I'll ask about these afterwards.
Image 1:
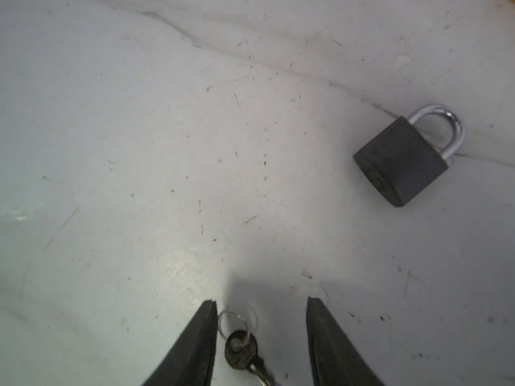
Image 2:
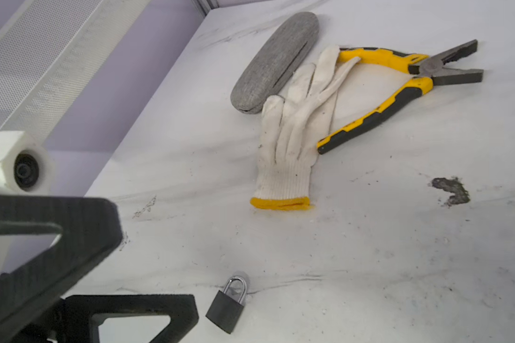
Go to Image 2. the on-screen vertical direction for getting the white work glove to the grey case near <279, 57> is up
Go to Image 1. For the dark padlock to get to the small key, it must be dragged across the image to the left.
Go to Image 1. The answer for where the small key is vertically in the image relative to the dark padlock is down.
